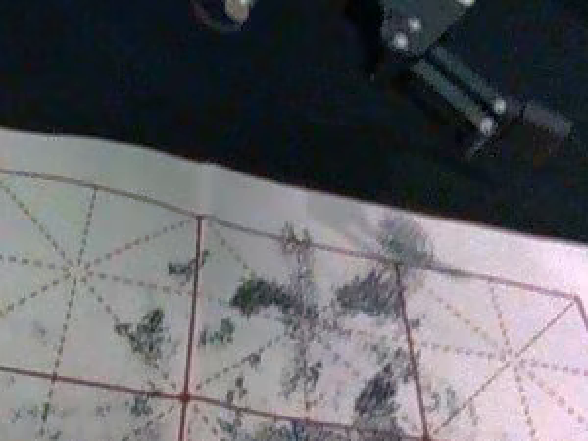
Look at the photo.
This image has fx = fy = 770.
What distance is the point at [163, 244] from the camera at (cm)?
From the viewpoint of this photo, the point at [163, 244] is 33.8 cm away.
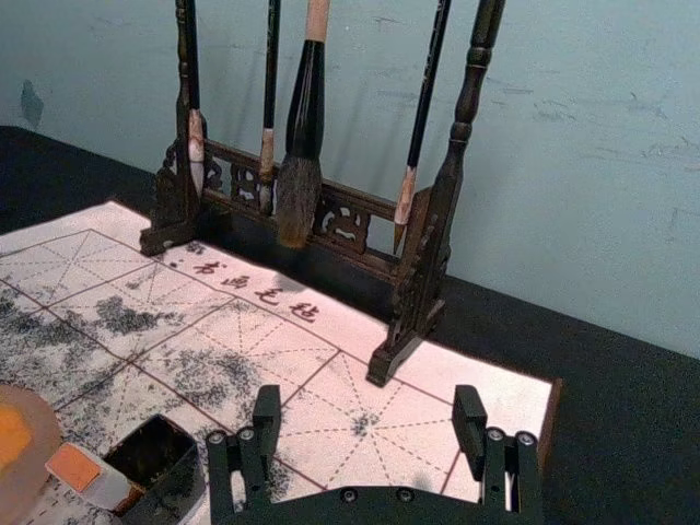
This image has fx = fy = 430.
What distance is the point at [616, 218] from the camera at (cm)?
From the viewpoint of this photo, the point at [616, 218] is 35.0 cm away.
